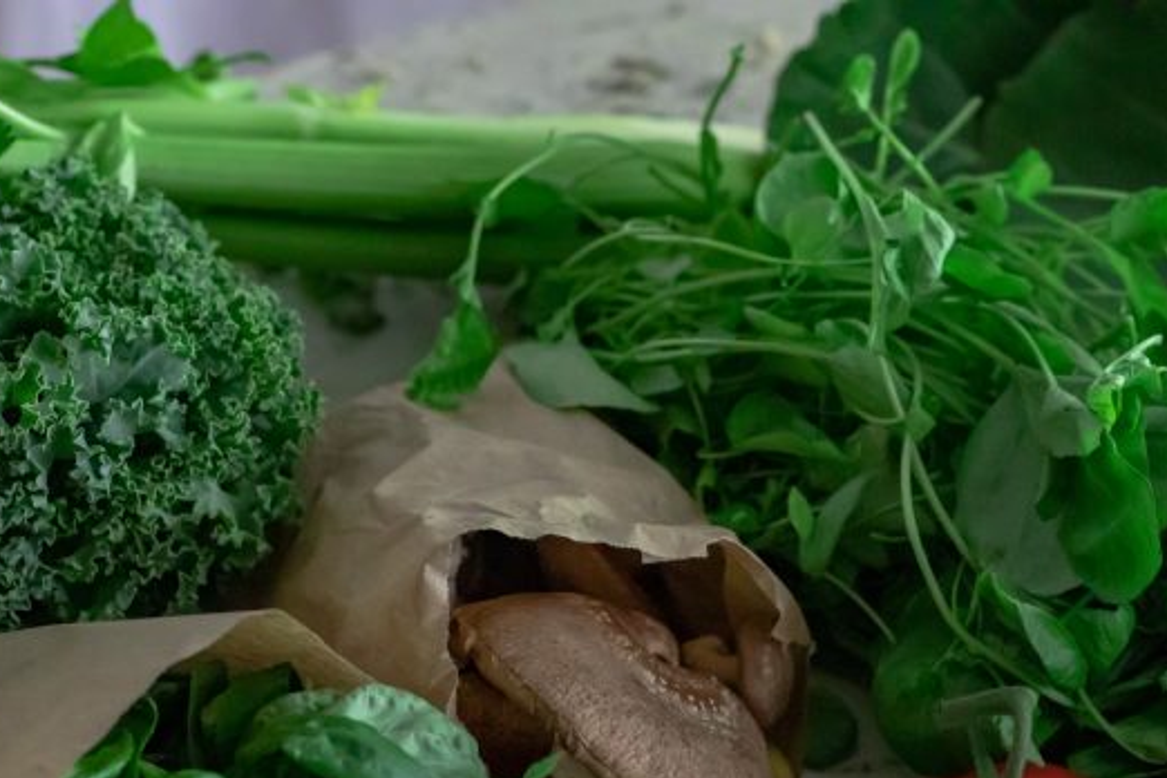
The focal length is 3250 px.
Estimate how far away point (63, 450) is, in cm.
83.0
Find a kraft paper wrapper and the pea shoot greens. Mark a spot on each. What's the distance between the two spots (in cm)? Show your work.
Kraft paper wrapper: pixel (463, 490), depth ≈ 87.0 cm
Pea shoot greens: pixel (1029, 439), depth ≈ 85.8 cm
Offset in the image plane ≈ 15.1 cm
Depth offset = 87.0 - 85.8 = 1.2 cm
Distance = √(offset in the image plane² + depth offset²) = √(15.1² + 1.2²) = 15.1 cm
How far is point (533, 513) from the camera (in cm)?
85.8
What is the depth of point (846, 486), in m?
0.883
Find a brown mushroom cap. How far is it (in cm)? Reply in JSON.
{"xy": [618, 698], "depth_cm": 84.0}
